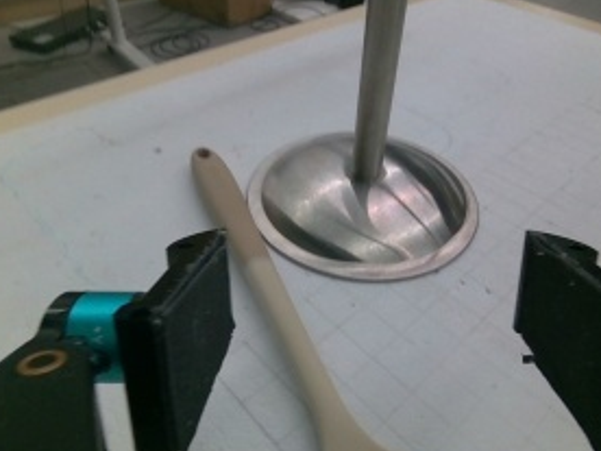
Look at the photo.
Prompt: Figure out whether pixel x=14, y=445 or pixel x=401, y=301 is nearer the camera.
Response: pixel x=14, y=445

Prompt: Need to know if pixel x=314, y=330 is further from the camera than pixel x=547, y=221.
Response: No

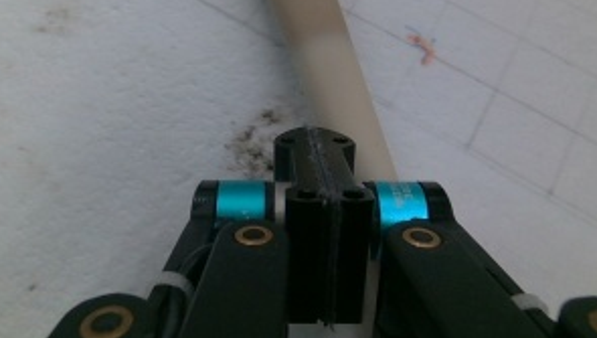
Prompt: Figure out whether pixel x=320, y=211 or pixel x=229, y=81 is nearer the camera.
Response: pixel x=320, y=211

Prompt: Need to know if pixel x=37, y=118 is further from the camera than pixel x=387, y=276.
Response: Yes

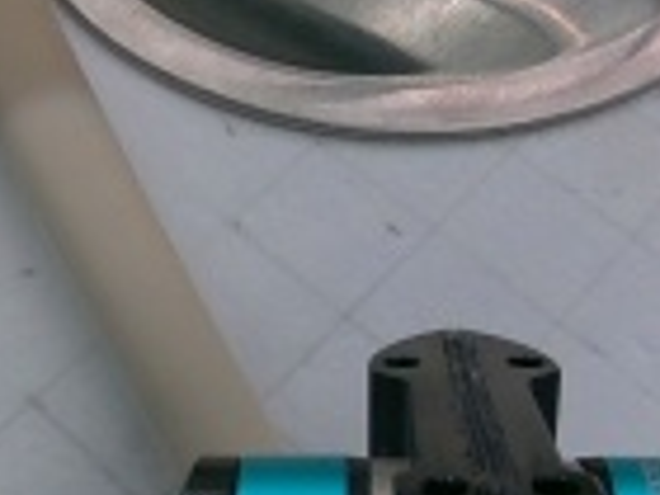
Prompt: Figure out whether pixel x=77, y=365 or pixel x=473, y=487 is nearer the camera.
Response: pixel x=473, y=487

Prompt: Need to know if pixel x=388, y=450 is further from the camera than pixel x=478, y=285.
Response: No

